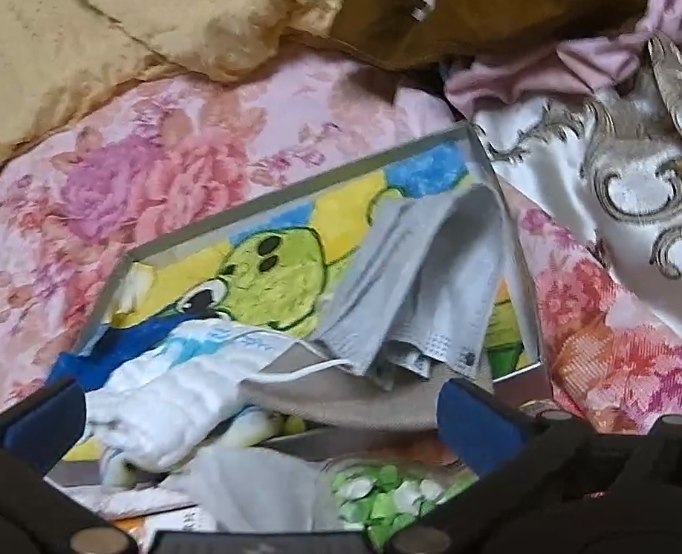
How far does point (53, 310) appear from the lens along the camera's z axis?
501 millimetres

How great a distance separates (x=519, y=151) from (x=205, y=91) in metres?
0.369

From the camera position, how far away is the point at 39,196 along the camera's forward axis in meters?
0.584

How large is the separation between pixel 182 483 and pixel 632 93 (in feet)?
1.256

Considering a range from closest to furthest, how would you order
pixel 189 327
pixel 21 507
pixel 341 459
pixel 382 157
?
1. pixel 21 507
2. pixel 341 459
3. pixel 189 327
4. pixel 382 157

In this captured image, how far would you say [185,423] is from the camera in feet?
0.814

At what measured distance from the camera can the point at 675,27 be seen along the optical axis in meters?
0.315

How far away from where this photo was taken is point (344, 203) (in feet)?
1.517

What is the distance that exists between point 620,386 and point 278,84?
0.486m

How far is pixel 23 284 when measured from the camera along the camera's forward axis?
53.3 centimetres

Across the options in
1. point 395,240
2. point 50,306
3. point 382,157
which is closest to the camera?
point 395,240

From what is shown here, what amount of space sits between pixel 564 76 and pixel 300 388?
11.85 inches

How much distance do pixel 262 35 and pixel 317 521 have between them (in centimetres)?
49.7

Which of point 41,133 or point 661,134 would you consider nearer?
point 661,134

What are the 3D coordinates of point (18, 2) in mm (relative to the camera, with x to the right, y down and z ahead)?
(-481, -422, 661)

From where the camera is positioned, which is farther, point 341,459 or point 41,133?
point 41,133

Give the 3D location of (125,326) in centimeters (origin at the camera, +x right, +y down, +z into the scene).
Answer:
(-19.8, 4.7, 48.1)

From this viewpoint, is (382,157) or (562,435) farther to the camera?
(382,157)

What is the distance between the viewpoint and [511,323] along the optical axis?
11.98 inches

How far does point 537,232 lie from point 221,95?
0.411 m

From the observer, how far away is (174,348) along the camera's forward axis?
0.337m

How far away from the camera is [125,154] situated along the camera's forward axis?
0.593 m

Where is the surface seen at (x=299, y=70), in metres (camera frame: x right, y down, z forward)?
(-0.043, -0.232, 0.588)
